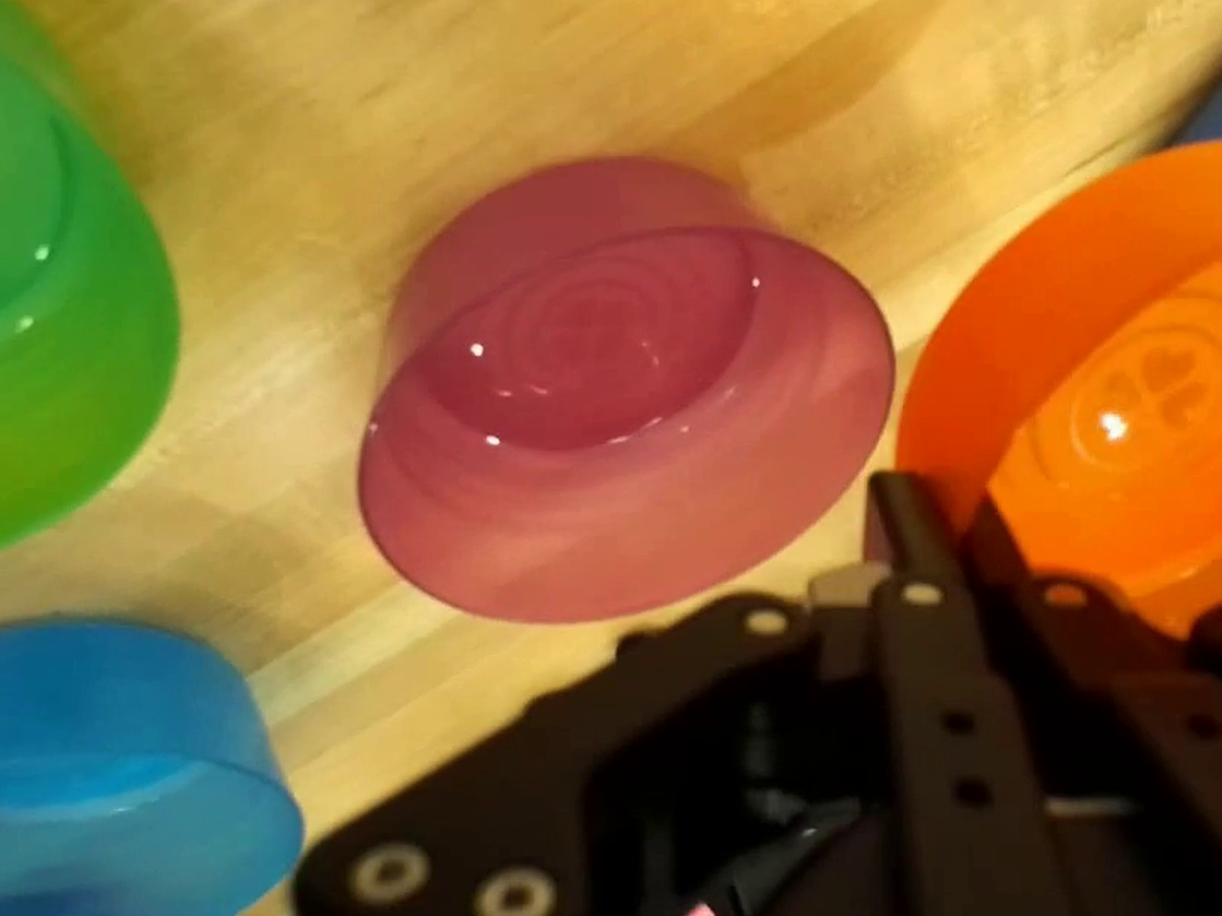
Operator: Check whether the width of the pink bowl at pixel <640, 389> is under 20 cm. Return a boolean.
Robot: true
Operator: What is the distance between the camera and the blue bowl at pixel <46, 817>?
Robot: 33.0 cm
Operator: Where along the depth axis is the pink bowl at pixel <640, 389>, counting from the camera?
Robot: 28.3 cm
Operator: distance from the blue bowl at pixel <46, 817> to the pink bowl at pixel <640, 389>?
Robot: 22.9 cm
